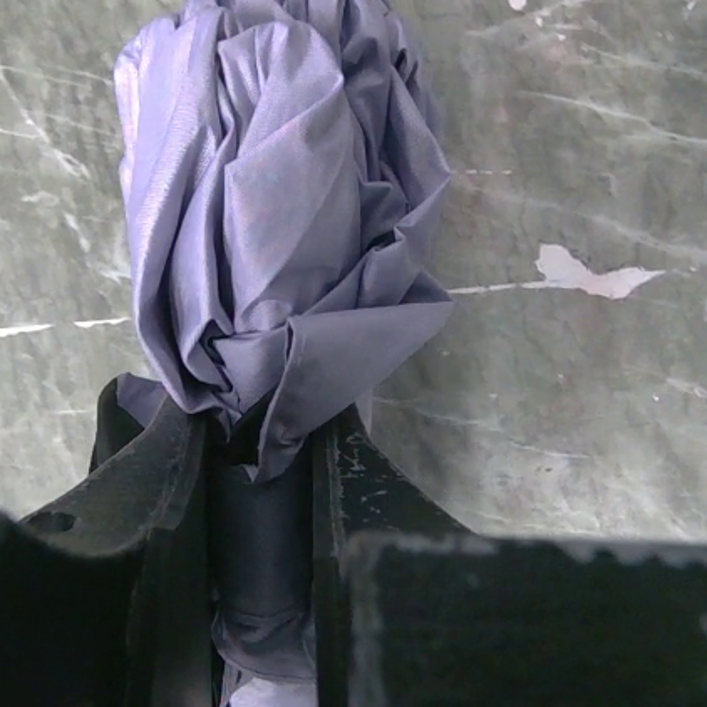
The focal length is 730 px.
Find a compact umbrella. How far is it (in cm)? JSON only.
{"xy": [282, 170], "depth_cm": 9.5}
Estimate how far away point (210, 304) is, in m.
0.099
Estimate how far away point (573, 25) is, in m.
0.204
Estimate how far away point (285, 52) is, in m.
0.096
